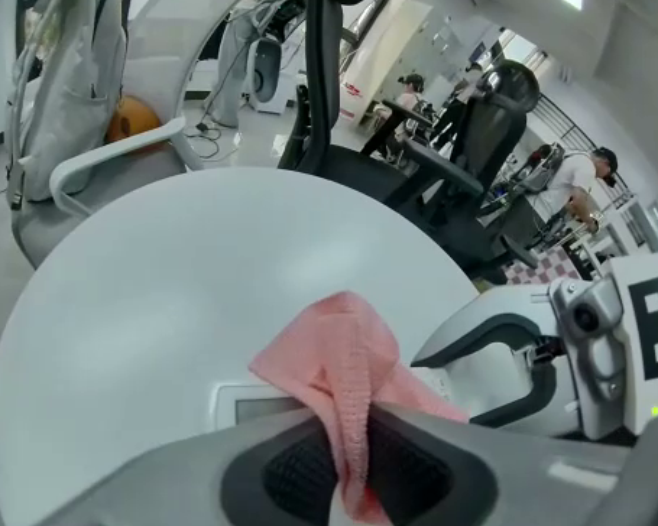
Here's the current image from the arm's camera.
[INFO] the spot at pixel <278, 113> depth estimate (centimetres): 202
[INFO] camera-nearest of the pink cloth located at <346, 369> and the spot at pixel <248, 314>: pink cloth located at <346, 369>
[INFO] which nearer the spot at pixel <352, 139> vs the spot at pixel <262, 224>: spot at pixel <262, 224>
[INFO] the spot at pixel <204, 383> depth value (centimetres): 10
